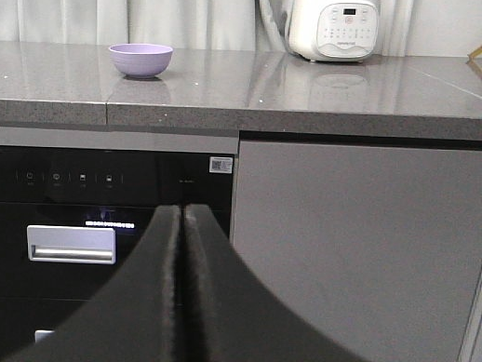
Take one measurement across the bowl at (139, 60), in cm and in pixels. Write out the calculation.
Actual size ≈ 11.5 cm
Opposite edges: (113, 60), (169, 60)
Size in pixels = 169 - 113 = 56 px
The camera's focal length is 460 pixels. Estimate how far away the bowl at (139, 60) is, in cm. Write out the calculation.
Distance = focal length * actual size / size in pixels = 460 * 11.5 / 56 = 94.5 cm
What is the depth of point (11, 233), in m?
0.873
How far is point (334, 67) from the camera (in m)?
1.144
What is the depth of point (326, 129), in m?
0.772
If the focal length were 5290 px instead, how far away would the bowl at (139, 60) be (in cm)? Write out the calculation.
Distance = focal length * actual size / size in pixels = 5290 * 11.5 / 56 = 1086.3 cm
